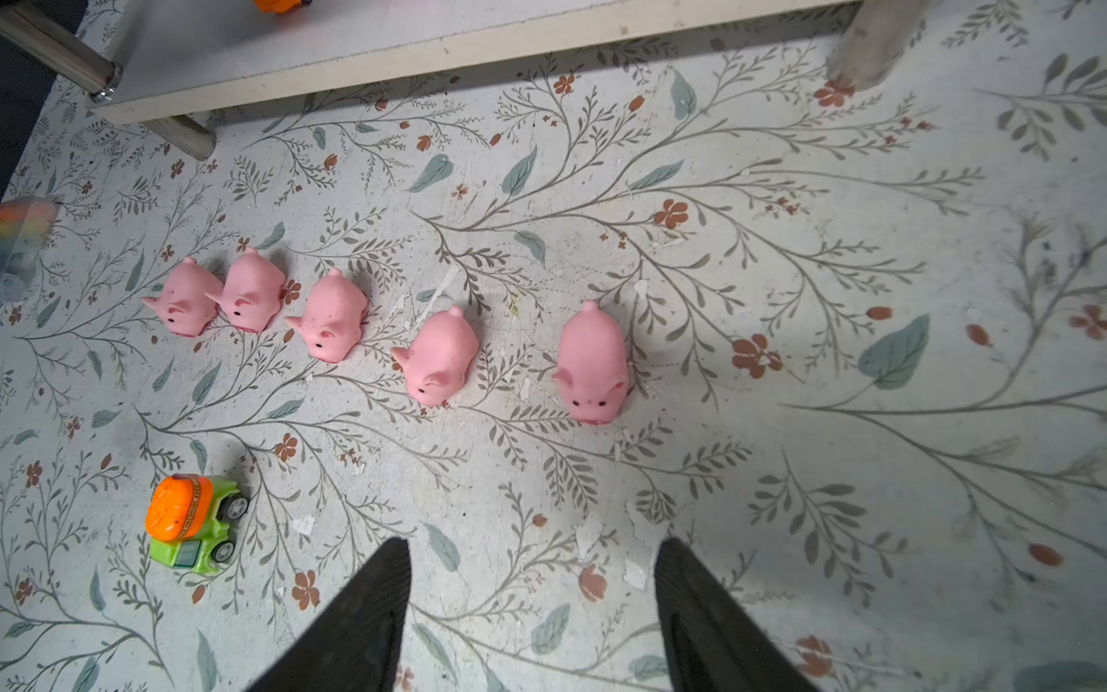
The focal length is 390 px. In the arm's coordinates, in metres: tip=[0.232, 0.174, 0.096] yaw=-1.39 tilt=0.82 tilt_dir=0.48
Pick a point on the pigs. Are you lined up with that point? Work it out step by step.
Pigs: pixel (332, 318)
Going straight down, the gripper lands at: (589, 517)
Offset right in the image ≈ -0.134 m
Offset up in the image ≈ 0.095 m
Image right, in the arm's axes = (cos(yaw), sin(yaw)) = (cos(-1.39), sin(-1.39)) = (0.180, -0.984)
Image up, in the arm's axes = (-sin(yaw), cos(yaw)) = (0.984, 0.180)
Move = offset right × image right + offset up × image up = -0.134 × (0.180, -0.984) + 0.095 × (0.984, 0.180) = (0.069, 0.149) m
New position = tip + move = (0.232, 0.174) + (0.069, 0.149) = (0.301, 0.323) m
Distance to move = √(0.069² + 0.149²) = 0.164 m
Lined up (within 0.02 m)? 0.164 ≥ 0.02, so no
